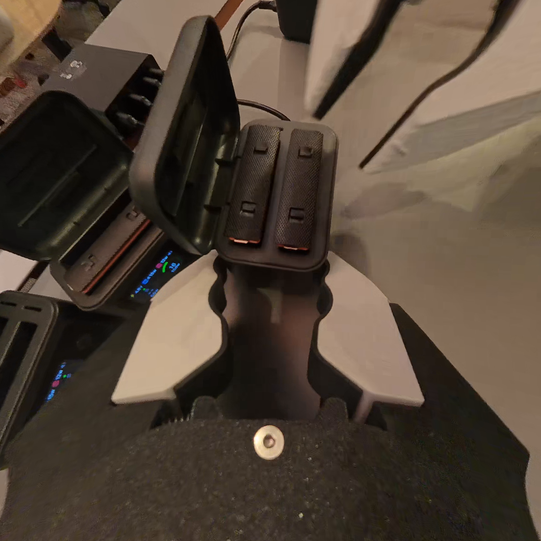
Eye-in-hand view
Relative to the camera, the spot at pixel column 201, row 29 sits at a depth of 3 inches.
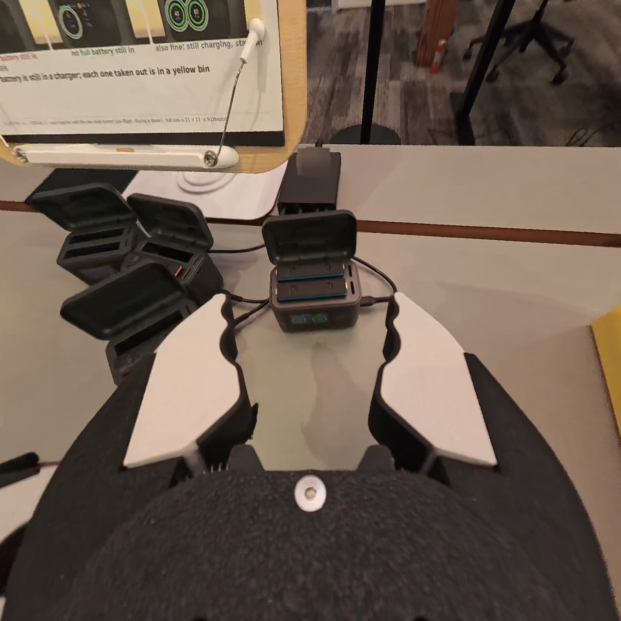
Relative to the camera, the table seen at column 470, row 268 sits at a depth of 11 inches.
